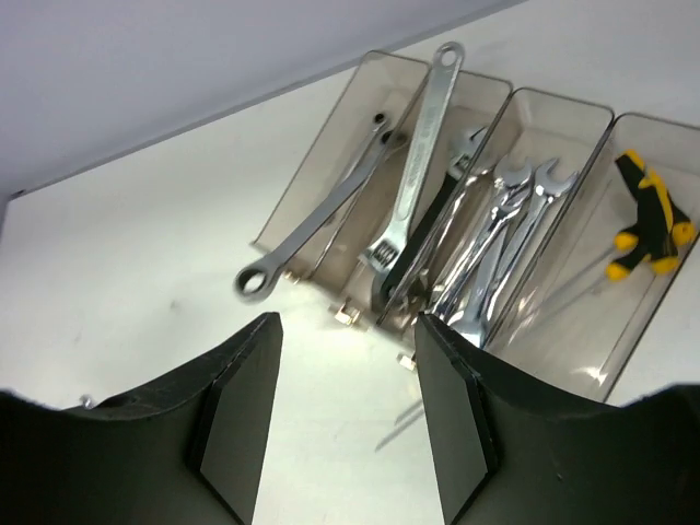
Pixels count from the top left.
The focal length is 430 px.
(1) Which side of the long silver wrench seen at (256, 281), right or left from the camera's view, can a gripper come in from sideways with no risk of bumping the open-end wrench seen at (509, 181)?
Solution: Left.
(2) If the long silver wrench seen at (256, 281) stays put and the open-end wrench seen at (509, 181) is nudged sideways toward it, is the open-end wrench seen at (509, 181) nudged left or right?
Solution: Left.
